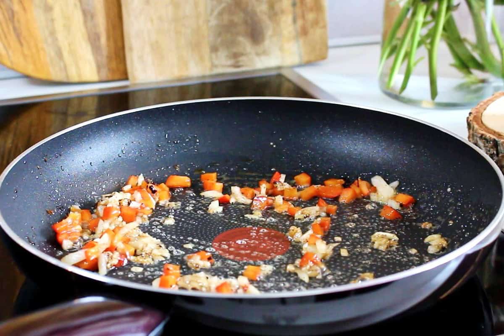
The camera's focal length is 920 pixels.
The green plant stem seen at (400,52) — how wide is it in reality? 0.007m
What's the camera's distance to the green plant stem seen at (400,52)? 0.779m
